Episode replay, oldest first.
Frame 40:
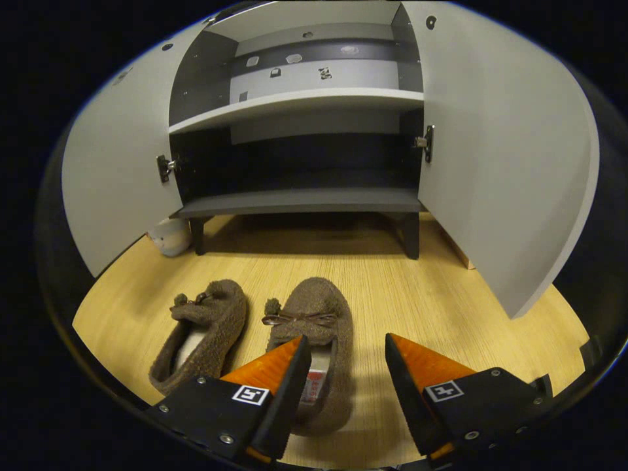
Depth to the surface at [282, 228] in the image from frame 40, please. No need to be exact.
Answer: Roughly 547 millimeters
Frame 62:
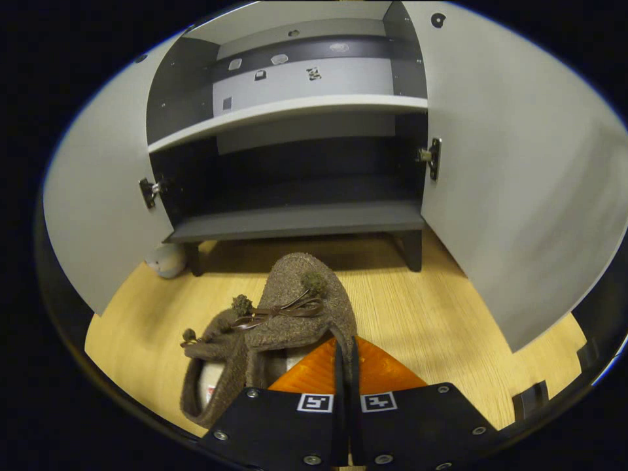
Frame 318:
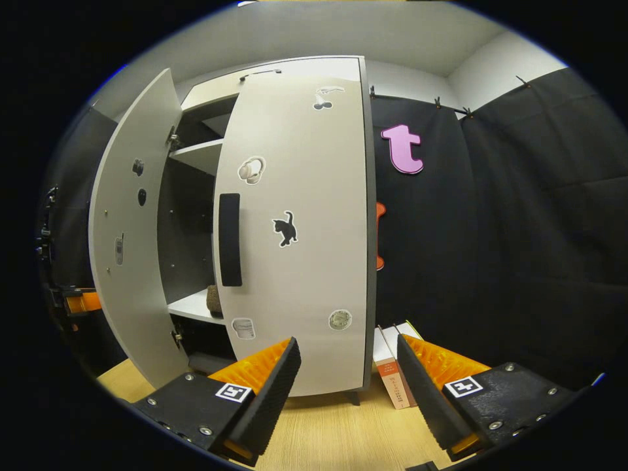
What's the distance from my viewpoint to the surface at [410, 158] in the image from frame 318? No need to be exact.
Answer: Roughly 788 millimeters
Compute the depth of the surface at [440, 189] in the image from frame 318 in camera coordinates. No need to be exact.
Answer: Roughly 771 millimeters
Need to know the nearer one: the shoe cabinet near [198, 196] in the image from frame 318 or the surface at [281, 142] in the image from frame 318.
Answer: The surface at [281, 142] in the image from frame 318
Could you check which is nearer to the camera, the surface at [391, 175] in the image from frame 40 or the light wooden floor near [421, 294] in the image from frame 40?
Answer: The light wooden floor near [421, 294] in the image from frame 40
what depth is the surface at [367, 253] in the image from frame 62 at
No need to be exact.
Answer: Roughly 455 millimeters
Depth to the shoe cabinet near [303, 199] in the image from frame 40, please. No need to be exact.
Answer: Roughly 359 millimeters
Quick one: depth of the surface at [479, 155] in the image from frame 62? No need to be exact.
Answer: Roughly 140 millimeters
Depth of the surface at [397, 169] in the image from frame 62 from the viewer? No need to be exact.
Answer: Roughly 512 millimeters
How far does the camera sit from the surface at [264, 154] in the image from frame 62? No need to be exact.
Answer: Roughly 557 millimeters
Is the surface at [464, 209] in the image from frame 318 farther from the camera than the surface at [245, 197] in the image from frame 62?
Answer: Yes
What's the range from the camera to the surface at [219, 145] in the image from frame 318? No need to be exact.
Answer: Roughly 458 millimeters
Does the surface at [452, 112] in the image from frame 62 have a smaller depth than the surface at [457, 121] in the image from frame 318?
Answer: Yes
